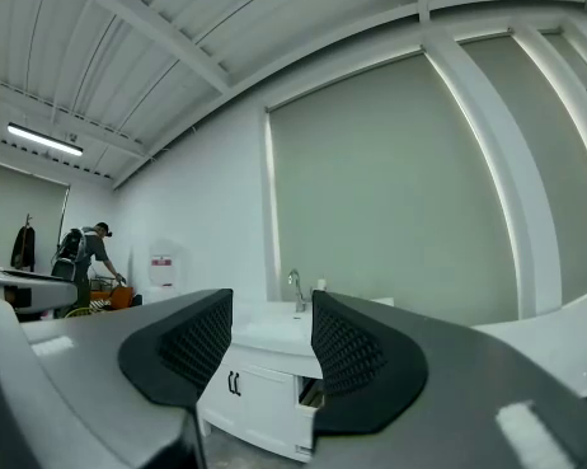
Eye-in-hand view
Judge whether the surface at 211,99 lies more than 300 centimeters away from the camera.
no
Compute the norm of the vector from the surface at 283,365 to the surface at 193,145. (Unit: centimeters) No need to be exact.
roughly 225 centimeters
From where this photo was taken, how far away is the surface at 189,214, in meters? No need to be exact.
roughly 1.76 meters
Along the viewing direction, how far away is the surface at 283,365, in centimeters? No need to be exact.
roughly 69 centimeters
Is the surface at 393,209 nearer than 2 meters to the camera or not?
yes
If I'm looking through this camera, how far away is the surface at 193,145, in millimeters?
roughly 1886 millimeters
